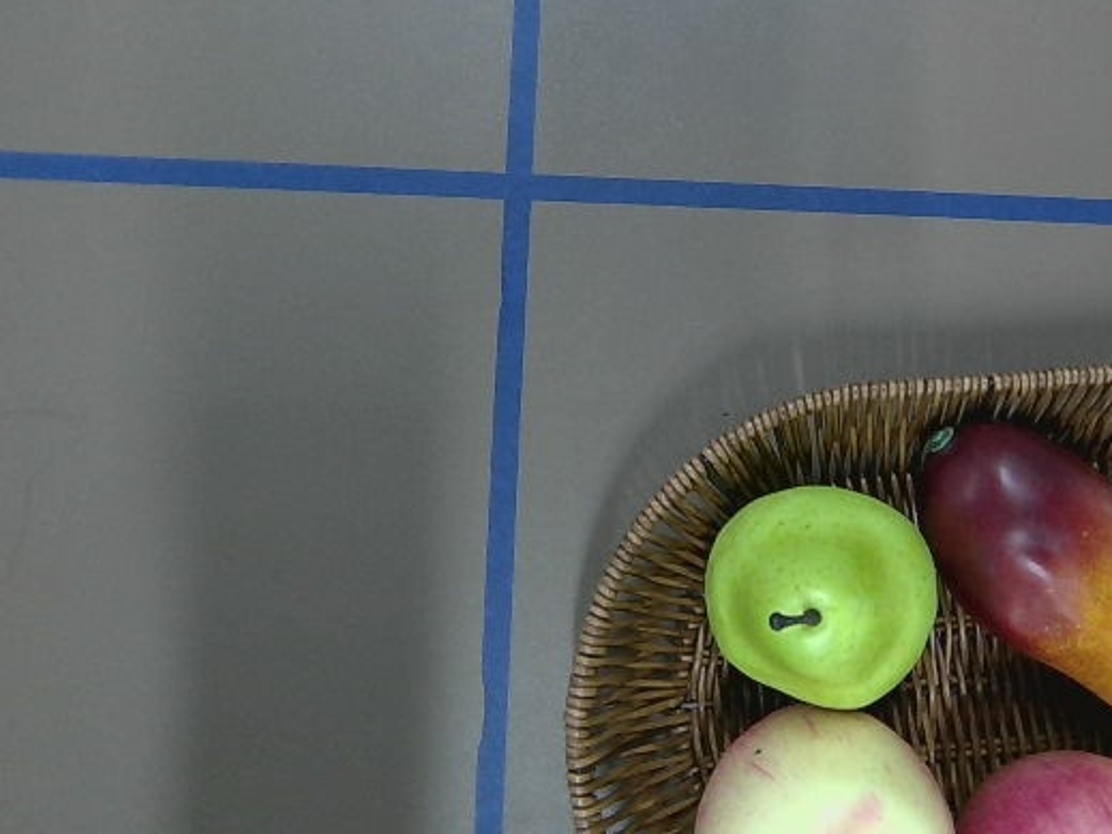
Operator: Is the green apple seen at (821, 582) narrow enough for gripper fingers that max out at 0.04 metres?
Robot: nope
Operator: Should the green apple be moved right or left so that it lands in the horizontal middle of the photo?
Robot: left
